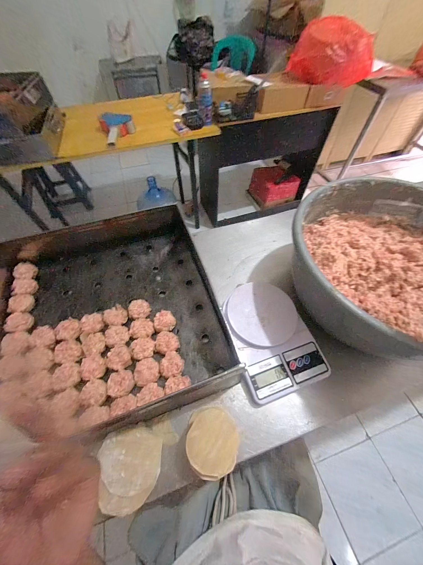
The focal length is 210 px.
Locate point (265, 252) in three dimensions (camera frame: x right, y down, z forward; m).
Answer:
(0.140, -0.078, 0.546)

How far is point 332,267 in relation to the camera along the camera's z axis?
40.5cm

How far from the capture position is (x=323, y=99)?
1.175m

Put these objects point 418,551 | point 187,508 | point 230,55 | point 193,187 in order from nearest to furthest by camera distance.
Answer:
point 187,508 → point 418,551 → point 193,187 → point 230,55

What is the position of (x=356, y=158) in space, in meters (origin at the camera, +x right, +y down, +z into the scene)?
(1.515, -1.290, 2.178)

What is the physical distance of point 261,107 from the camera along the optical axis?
112.1 cm

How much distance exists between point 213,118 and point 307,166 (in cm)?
81.4

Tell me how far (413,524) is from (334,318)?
1190 millimetres

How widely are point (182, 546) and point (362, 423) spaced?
3.412ft

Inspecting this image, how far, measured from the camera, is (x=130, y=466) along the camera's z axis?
0.971ft

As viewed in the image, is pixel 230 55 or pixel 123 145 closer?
pixel 123 145

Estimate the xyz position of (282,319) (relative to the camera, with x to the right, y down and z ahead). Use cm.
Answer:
(13.9, 7.2, 41.1)

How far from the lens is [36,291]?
17.87 inches

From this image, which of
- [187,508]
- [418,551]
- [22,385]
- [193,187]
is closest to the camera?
[22,385]

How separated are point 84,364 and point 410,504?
142.6 centimetres

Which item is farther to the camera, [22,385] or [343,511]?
[343,511]

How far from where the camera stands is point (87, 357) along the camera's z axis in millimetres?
375

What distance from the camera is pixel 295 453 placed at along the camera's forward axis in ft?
1.559

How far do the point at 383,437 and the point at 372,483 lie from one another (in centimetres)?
19.8

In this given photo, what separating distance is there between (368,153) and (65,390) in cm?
295.0

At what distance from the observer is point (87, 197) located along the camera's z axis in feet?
6.589

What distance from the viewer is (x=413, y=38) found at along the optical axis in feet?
4.839

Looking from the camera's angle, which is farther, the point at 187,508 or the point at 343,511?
the point at 343,511
